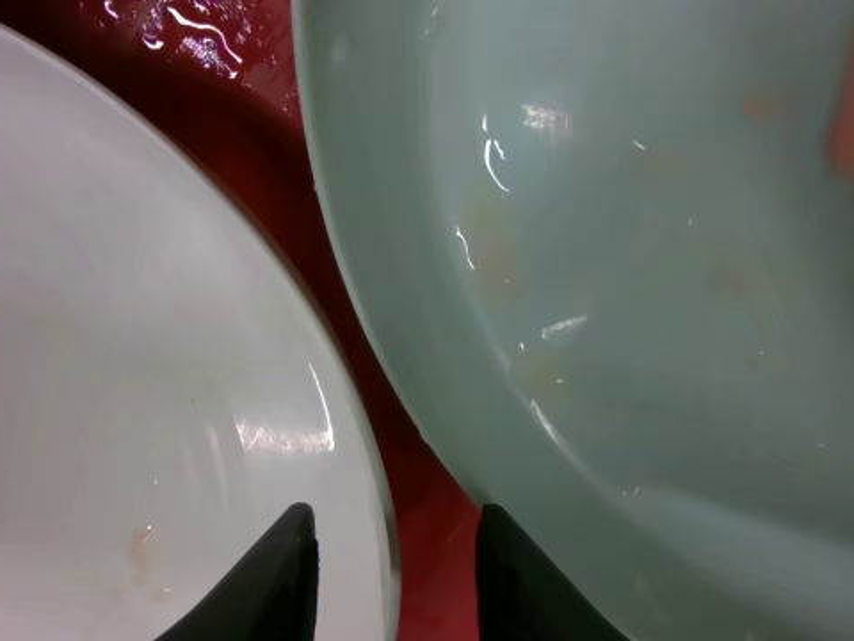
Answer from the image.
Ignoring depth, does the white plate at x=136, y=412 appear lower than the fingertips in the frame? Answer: No.
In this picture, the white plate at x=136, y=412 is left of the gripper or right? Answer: My answer: left.
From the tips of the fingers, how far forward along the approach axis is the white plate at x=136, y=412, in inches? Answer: Roughly 0.8 in ahead of the tips.
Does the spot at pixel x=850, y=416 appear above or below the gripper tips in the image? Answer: In the image, the spot at pixel x=850, y=416 is above the gripper tips.
